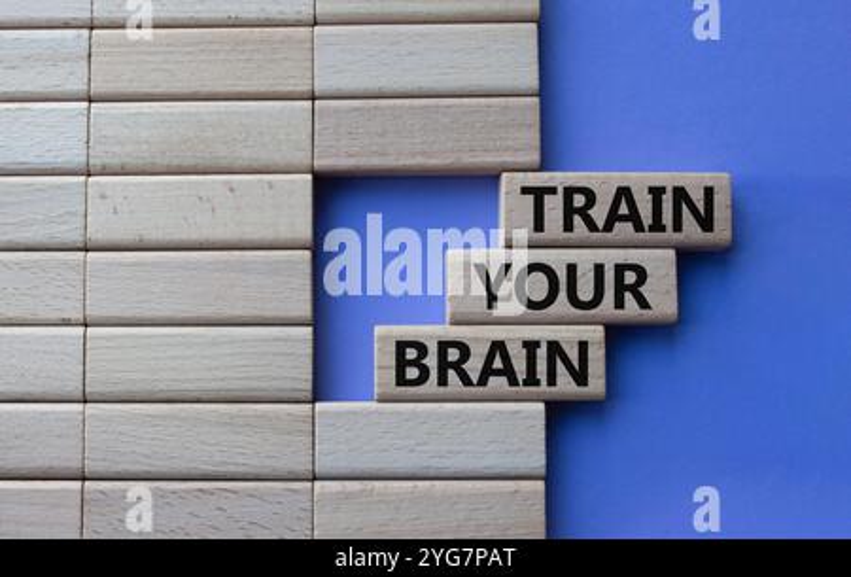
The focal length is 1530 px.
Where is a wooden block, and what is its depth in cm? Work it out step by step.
Pixel: (430, 441)
Edge pixels: (316, 441), (543, 441)
Size in the image = 543 - 316 = 227 px
True size ~ 7.5 cm
Distance from the camera = focal length * true size / size in the image = 1530 * 7.5 / 227 = 50.6 cm
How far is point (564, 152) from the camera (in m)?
0.518
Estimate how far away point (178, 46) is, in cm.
51.7
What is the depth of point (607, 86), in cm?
52.0
